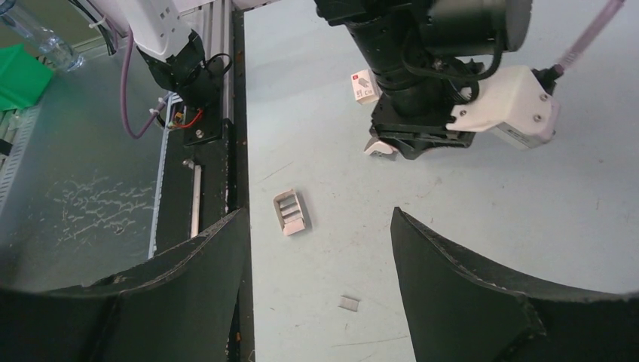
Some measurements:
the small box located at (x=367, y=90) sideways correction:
Right 2.8 in
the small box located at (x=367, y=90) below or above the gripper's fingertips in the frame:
Above
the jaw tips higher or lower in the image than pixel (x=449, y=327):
Higher
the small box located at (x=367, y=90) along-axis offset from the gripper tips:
13.4 in
